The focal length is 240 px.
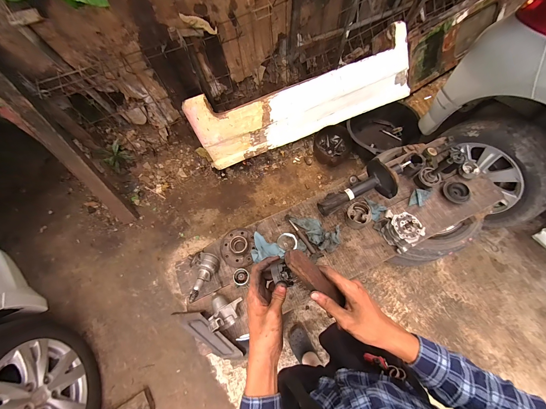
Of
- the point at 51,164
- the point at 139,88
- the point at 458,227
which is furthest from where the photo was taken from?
the point at 51,164

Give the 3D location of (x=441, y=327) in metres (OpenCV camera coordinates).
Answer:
(0.870, 0.635, 1.218)

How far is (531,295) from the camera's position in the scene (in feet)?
4.161

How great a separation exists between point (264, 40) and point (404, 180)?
1.020 m

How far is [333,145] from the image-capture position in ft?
5.305

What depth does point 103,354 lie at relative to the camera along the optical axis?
115.4 cm

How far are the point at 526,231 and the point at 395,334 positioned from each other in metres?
1.768

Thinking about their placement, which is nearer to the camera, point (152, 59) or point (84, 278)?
point (152, 59)

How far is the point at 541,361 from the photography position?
1.144 meters

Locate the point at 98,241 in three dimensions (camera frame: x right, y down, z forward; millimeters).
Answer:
(-1025, 220, 1393)

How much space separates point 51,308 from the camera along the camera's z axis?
1.217 meters

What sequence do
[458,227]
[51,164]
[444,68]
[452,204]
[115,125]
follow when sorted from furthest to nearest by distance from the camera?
[444,68] → [51,164] → [115,125] → [458,227] → [452,204]

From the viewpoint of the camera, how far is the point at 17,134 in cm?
143.4

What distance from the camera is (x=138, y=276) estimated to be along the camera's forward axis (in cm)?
131.7

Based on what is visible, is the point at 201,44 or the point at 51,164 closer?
the point at 201,44

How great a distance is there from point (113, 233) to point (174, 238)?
1.207 feet

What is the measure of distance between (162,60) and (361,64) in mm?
1056

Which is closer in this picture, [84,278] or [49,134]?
[49,134]

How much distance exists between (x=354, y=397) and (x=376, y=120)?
1.690 meters

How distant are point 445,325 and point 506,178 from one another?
0.787 m

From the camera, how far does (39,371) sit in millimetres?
892

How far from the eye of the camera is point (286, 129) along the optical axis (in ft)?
4.713

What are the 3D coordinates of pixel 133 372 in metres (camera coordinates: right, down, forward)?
(-0.666, 0.807, 1.133)
